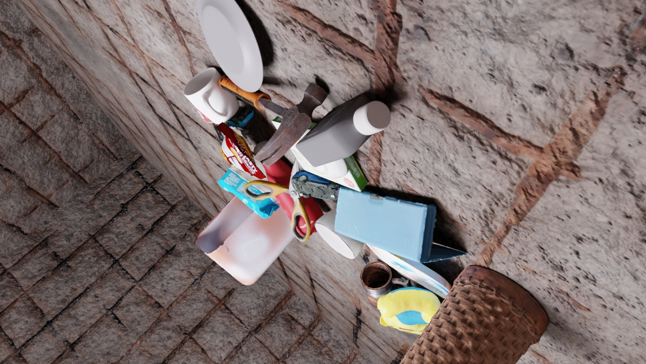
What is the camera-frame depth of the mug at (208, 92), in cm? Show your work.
Opposite edges: (195, 75), (229, 119)
Actual size parallel to the image plane ≈ 11.2 cm
Size in pixels = √((229 - 195)² + (119 - 75)²) = 56 px
Focal length ≈ 460 px
Depth = focal length · actual size / size in pixels = 460 · 11.2 / 56 = 92.0 cm
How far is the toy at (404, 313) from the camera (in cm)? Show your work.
Opposite edges: (377, 304), (440, 304)
Actual size parallel to the image plane ≈ 13.7 cm
Size in pixels = 440 - 377 = 63 px
Depth = focal length · actual size / size in pixels = 460 · 13.7 / 63 = 100.0 cm
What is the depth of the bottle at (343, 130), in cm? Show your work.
Opposite edges: (307, 160), (381, 101)
Actual size parallel to the image plane ≈ 12.6 cm
Size in pixels = √((381 - 307)² + (160 - 101)²) = 95 px
Depth = focal length · actual size / size in pixels = 460 · 12.6 / 95 = 61.0 cm
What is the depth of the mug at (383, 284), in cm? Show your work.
Opposite edges: (372, 305), (408, 279)
Actual size parallel to the image plane ≈ 10.5 cm
Size in pixels = √((408 - 372)² + (305 - 279)²) = 44 px
Depth = focal length · actual size / size in pixels = 460 · 10.5 / 44 = 109.8 cm
